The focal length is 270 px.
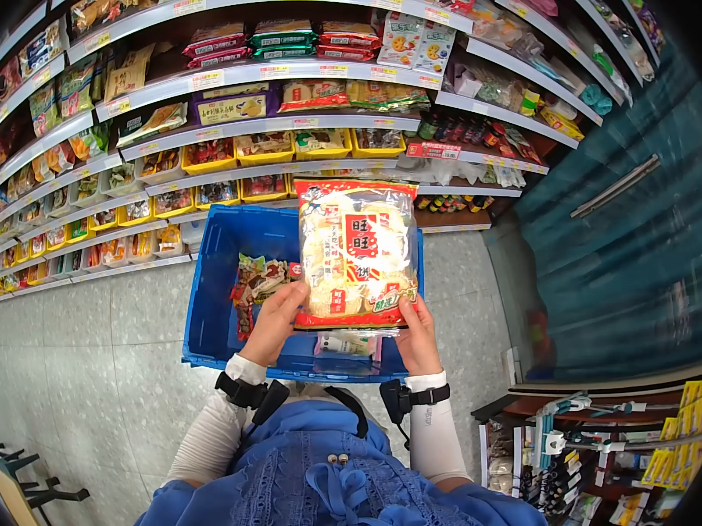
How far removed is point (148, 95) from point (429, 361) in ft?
2.503

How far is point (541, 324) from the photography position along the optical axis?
1.574 m

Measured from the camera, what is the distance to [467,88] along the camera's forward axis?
1.949 ft

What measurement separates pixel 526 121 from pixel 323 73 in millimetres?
696

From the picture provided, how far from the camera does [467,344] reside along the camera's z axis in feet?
4.640

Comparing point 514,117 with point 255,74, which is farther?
point 514,117

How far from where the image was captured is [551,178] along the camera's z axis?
107.7 centimetres

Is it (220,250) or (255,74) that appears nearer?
(255,74)

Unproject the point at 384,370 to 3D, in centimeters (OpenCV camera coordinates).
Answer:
(11.2, 34.7, 81.7)

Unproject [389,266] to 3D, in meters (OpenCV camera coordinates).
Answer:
(0.055, 0.005, 0.376)

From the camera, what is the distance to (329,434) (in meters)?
0.329

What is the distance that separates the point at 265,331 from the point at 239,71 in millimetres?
533

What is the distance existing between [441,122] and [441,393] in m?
0.830

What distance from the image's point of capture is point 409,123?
71.6cm

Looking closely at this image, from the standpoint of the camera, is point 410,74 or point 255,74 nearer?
point 255,74

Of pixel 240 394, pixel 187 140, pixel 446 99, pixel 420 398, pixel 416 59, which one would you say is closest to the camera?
pixel 240 394

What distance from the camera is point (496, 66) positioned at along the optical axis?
67.7 cm

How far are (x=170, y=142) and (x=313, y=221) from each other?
1.761 feet

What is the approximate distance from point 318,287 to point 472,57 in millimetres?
959

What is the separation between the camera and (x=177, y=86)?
40.0 cm

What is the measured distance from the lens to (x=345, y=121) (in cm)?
67.6

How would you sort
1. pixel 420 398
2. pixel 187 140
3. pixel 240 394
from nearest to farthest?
1. pixel 240 394
2. pixel 420 398
3. pixel 187 140

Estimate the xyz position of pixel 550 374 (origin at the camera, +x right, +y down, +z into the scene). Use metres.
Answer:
(1.206, 0.647, 1.172)
